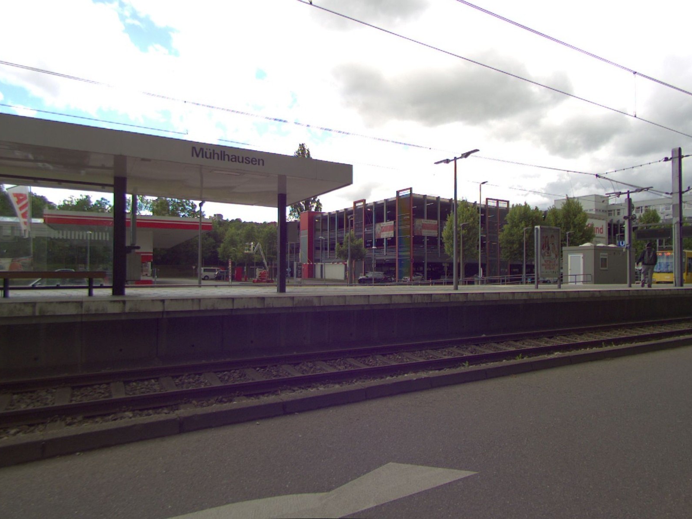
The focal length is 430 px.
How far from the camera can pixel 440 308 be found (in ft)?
37.0

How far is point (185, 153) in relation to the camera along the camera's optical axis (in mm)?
7572

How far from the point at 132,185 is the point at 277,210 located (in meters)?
3.44

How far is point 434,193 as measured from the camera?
56595mm

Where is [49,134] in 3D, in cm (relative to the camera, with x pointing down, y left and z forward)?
(-190, 468, 649)

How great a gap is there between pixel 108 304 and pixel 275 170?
388 cm

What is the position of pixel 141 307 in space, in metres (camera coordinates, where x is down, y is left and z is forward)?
(0.76, 3.35, 6.80)

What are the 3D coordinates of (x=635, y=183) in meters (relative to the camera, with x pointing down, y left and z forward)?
(-3.93, -15.53, 23.86)

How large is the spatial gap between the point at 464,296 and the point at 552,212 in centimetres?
5380

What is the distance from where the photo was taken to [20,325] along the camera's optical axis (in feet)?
21.2

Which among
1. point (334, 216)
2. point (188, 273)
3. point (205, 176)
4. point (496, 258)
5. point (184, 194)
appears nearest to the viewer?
point (205, 176)

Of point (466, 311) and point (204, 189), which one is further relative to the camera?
point (466, 311)

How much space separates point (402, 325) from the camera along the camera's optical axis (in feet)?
34.7

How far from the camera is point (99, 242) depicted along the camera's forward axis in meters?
8.57

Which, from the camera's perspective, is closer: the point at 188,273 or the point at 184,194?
the point at 184,194

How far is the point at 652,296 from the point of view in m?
17.6

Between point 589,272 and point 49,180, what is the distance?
30792 mm

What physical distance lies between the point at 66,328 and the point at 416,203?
2287 inches

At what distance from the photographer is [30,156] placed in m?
7.35

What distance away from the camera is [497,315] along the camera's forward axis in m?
12.5

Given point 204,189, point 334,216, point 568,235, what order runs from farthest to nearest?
point 334,216
point 568,235
point 204,189

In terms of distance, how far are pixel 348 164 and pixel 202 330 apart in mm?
4552

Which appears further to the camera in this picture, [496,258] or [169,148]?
[496,258]
